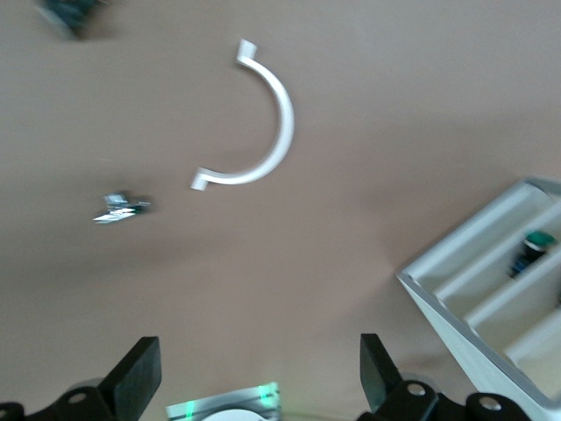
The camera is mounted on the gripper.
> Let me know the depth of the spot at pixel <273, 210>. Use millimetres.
500 millimetres
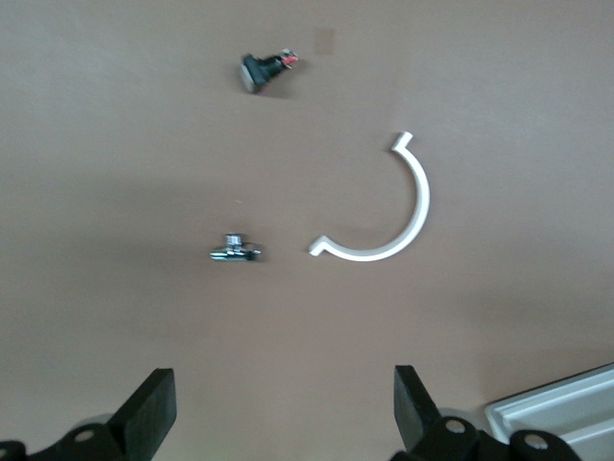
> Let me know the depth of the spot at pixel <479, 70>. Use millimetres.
449 millimetres
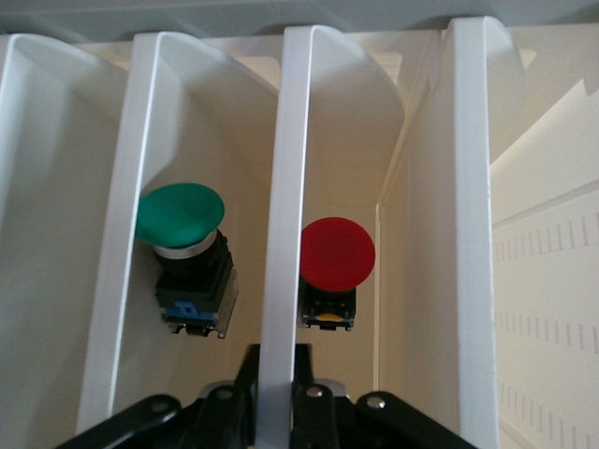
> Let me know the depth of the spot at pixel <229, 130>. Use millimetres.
226 millimetres
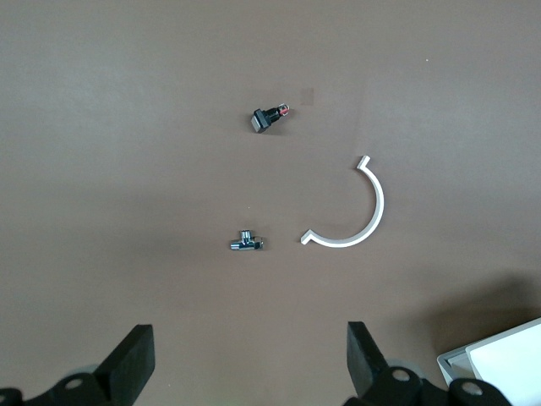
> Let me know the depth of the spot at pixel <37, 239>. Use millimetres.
630 millimetres
